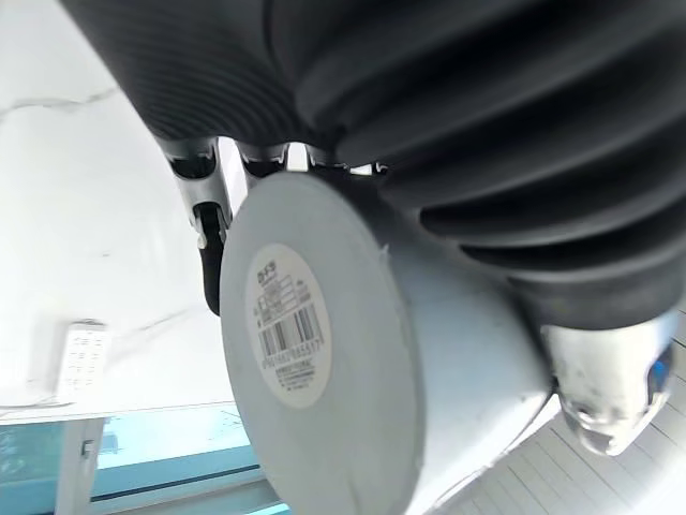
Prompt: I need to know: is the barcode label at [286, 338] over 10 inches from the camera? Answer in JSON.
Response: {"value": false}

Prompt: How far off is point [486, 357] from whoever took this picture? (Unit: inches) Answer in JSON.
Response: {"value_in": 2.9}

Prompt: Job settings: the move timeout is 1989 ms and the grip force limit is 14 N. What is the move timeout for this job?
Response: The move timeout is 1989 ms.

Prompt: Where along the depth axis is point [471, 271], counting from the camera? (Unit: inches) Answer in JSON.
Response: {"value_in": 2.8}

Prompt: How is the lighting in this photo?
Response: Very bright, with overexposed areas

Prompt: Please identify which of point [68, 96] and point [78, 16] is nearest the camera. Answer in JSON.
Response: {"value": "point [78, 16]"}

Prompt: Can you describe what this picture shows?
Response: A black and silver robotic hand is seen up close with a pale grey cylindrical object that has an oval barcode sticker on its flat end, with a white marbled surface in the background.

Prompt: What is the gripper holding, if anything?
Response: A pale grey cylindrical object

